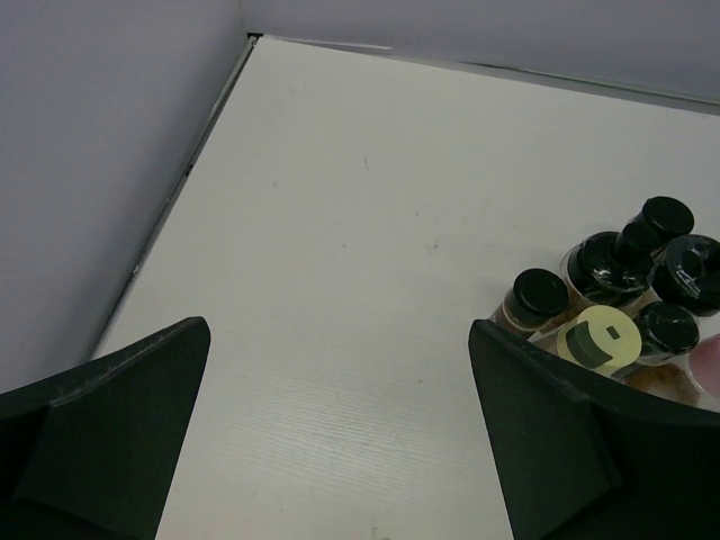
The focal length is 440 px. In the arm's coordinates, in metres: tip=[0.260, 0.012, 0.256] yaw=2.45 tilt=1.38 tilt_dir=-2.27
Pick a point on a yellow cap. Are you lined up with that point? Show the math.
Yellow cap: at (600, 338)
Spot straight below the gripper: (344, 438)
Error right in the picture ≈ 0.178 m
Error up in the picture ≈ 0.051 m
Picture right, in the arm's axes = (cos(yaw), sin(yaw)) = (cos(2.45), sin(2.45)) = (-0.770, 0.638)
Picture up, in the arm's axes = (-sin(yaw), cos(yaw)) = (-0.638, -0.770)
Move = error right × picture right + error up × picture up = 0.178 × (-0.770, 0.638) + 0.051 × (-0.638, -0.770) = (-0.170, 0.074) m
New position = tip + move = (0.260, 0.012) + (-0.170, 0.074) = (0.090, 0.086) m
Length of the move = √((-0.170)² + 0.074²) = 0.185 m
Lined up (within 0.02 m)? 0.185 ≥ 0.02, so no
